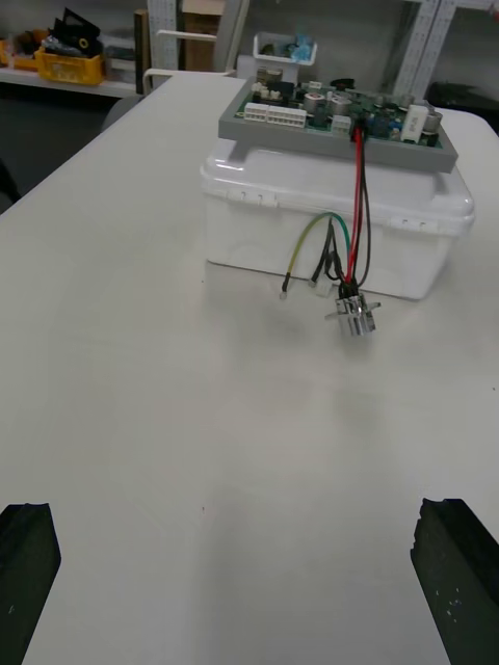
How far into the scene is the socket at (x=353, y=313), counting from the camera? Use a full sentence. The camera depth at the socket at (x=353, y=313) is 13.1 inches.
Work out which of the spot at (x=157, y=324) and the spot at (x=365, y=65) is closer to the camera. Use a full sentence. In the depth comparison of the spot at (x=157, y=324) and the spot at (x=365, y=65), the closer one is the spot at (x=157, y=324).
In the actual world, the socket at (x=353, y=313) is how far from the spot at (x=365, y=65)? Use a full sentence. The distance from the socket at (x=353, y=313) to the spot at (x=365, y=65) is 114.3 inches.
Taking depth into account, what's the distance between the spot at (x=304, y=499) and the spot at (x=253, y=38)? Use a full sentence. The segment joining the spot at (x=304, y=499) and the spot at (x=253, y=38) has a length of 117.1 inches.
